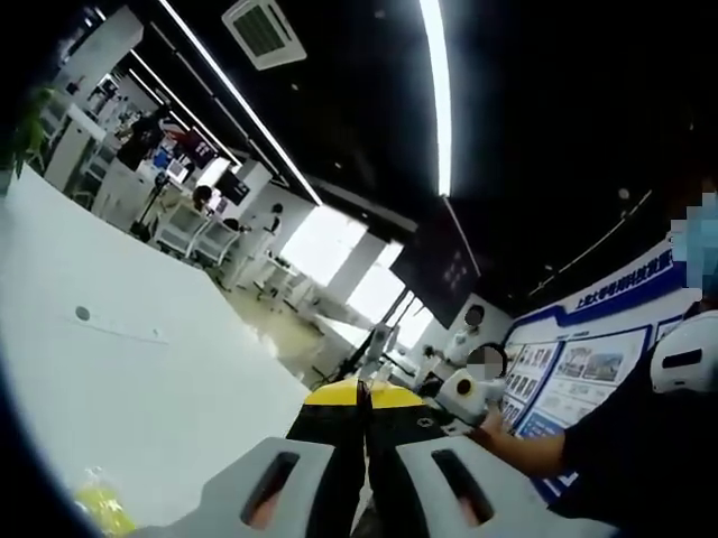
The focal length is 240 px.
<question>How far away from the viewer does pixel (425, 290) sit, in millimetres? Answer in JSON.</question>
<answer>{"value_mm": 912}</answer>
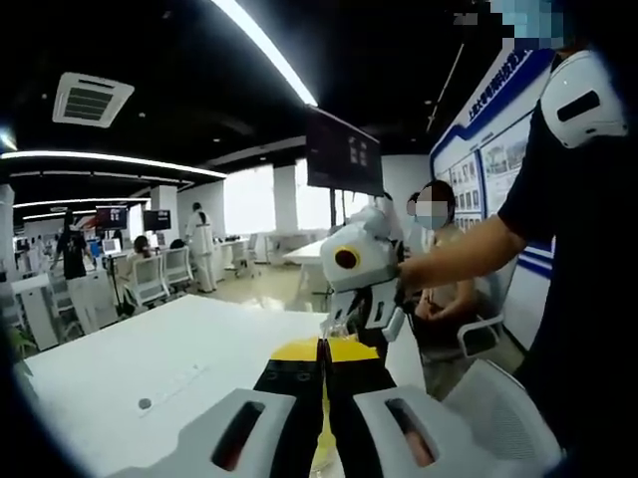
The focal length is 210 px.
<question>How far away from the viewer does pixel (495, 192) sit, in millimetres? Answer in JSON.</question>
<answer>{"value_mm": 1543}</answer>
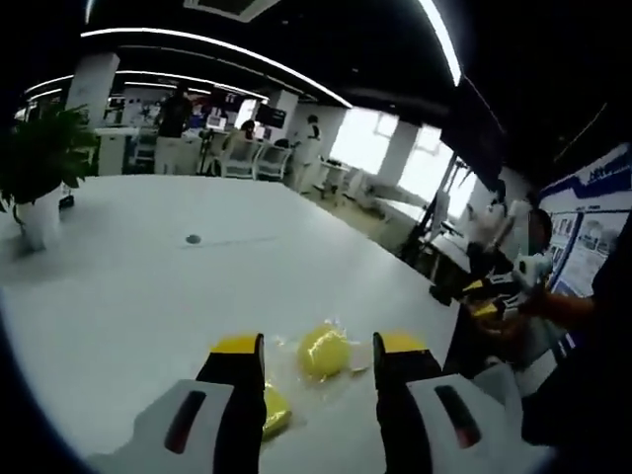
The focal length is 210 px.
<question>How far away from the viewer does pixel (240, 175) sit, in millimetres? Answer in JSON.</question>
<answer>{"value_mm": 2461}</answer>
